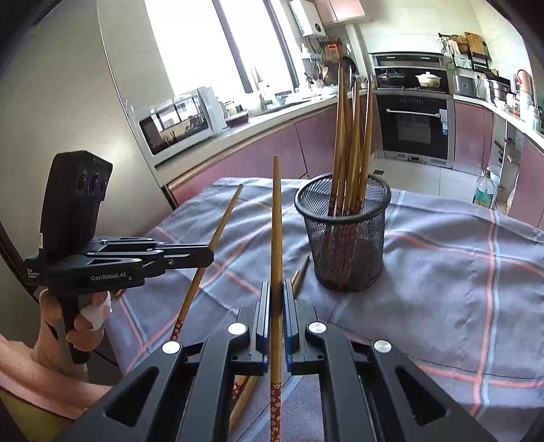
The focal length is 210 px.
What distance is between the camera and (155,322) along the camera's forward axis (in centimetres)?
23.5

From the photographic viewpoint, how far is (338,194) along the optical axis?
0.210m

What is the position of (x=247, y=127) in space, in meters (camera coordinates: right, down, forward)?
(-0.103, -0.394, 0.825)

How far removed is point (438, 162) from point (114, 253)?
8.146 feet

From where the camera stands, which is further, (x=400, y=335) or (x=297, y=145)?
(x=297, y=145)

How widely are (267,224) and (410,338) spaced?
0.260 m

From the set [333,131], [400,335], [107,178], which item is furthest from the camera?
[333,131]

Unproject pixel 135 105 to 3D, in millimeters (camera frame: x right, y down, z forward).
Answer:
(-772, -670, 883)

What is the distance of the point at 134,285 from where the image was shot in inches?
4.58

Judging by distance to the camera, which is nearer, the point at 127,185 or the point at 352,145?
the point at 352,145

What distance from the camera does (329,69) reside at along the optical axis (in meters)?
1.962

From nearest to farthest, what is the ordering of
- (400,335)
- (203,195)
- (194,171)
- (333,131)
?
1. (400,335)
2. (203,195)
3. (194,171)
4. (333,131)

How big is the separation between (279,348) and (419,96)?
230.6cm

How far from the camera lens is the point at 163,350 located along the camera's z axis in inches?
2.35

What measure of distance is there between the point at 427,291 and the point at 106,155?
2.195ft

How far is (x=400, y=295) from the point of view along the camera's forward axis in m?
0.176

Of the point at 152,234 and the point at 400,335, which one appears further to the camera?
the point at 152,234

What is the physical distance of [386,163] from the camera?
1.980 meters

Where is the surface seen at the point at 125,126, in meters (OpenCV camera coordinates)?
(-0.382, -0.255, 0.415)

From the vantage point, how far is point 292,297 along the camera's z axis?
0.100m

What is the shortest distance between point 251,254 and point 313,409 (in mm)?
215

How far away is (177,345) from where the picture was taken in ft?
0.209

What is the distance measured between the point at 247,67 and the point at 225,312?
1977mm
